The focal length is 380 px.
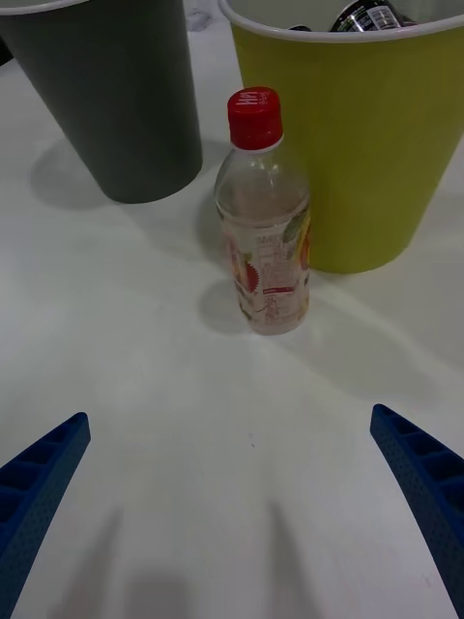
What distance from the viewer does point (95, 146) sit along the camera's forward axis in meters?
0.43

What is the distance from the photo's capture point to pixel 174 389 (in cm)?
34.6

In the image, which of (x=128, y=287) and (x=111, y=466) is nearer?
(x=111, y=466)

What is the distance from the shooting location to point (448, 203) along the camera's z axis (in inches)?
16.69

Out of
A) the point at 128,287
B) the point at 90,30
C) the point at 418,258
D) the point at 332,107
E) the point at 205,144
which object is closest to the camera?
the point at 332,107

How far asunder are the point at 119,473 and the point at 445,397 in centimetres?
27.3

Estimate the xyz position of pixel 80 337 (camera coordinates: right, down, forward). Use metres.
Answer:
(-0.153, 0.026, 0.395)

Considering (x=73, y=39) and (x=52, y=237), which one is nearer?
(x=73, y=39)

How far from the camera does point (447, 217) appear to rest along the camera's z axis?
41.4 centimetres

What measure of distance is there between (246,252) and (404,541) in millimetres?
228

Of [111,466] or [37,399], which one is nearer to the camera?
[111,466]

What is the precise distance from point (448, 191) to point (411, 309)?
0.569ft

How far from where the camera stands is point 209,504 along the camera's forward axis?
0.28 metres

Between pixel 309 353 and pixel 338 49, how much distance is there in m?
0.23

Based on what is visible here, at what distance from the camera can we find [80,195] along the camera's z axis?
537 mm

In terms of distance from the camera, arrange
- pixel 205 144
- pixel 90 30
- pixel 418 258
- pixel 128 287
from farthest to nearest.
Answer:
1. pixel 205 144
2. pixel 128 287
3. pixel 418 258
4. pixel 90 30

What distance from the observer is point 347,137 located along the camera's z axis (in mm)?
255

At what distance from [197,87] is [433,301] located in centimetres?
55.0

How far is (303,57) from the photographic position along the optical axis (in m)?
0.22

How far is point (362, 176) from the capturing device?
0.28 meters

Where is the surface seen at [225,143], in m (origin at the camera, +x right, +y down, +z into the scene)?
(-0.003, -0.247, 0.554)

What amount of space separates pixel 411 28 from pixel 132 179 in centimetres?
35.2

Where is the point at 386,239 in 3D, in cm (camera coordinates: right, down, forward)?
(14.7, -6.8, 35.2)
